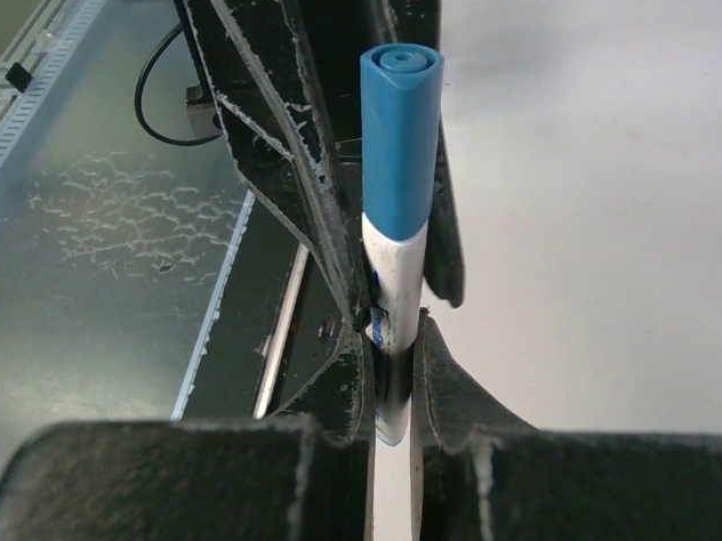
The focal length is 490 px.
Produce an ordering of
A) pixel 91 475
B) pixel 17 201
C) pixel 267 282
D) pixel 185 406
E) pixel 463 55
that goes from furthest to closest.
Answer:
pixel 17 201 > pixel 463 55 > pixel 267 282 > pixel 185 406 > pixel 91 475

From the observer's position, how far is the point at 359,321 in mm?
110

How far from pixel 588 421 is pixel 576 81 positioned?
33.3 centimetres

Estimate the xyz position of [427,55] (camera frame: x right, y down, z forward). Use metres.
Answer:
(0.010, -0.031, 0.070)

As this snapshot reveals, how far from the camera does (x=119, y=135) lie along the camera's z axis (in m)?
0.590

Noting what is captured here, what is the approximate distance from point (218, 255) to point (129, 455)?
0.453 meters

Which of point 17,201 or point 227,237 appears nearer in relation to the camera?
point 227,237

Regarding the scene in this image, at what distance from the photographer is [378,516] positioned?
33.7 centimetres

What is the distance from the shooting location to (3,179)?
1.968 feet

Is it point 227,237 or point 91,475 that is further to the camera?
point 227,237

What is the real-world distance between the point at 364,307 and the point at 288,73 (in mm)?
51

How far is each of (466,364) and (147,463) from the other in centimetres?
35.5

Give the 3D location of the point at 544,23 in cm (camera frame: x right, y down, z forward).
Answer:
(20.2, -27.2, 52.3)

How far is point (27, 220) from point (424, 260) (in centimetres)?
58.9

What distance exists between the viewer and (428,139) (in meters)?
0.076

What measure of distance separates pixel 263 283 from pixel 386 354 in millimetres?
343

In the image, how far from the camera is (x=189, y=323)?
44.3cm

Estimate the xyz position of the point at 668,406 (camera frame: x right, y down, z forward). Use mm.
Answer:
(212, 94, 321)

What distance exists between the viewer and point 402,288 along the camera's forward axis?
100mm

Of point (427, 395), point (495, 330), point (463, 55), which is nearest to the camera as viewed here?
point (427, 395)

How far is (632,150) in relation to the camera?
0.422m

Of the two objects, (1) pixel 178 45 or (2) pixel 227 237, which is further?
(1) pixel 178 45

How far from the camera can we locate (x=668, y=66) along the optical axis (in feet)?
1.497
